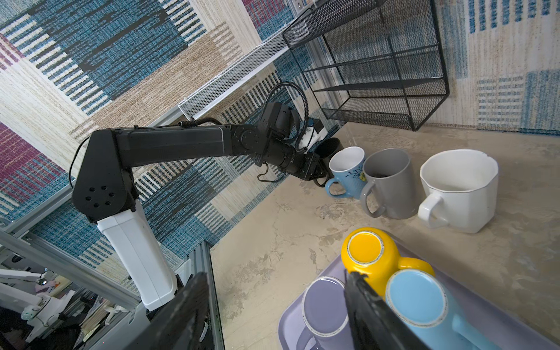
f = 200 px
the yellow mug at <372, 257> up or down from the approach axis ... down
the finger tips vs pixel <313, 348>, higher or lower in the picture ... higher
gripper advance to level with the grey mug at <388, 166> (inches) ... 11.8
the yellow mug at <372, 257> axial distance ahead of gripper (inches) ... 5.2
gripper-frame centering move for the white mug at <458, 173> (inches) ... right: 11.6, down: 2.2
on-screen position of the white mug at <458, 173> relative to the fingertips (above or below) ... above
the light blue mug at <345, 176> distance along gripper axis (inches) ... 12.7
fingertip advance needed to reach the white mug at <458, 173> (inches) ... 8.5
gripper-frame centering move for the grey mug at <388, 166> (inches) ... right: 9.1, down: 3.3
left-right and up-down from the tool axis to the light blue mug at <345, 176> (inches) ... right: 6.1, down: 4.6
